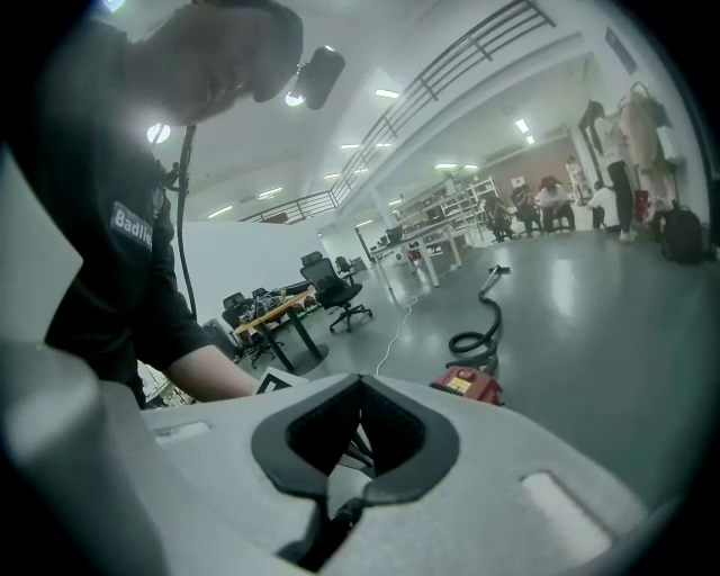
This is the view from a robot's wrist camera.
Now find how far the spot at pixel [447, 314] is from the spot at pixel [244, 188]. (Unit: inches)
308 in
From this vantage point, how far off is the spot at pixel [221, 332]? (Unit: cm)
280 cm
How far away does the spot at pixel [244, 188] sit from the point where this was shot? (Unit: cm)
533 cm
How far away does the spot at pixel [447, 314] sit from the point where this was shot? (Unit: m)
1.48 m
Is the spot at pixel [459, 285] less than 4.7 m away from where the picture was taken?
Yes
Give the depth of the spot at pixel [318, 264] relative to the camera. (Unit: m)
2.44 m
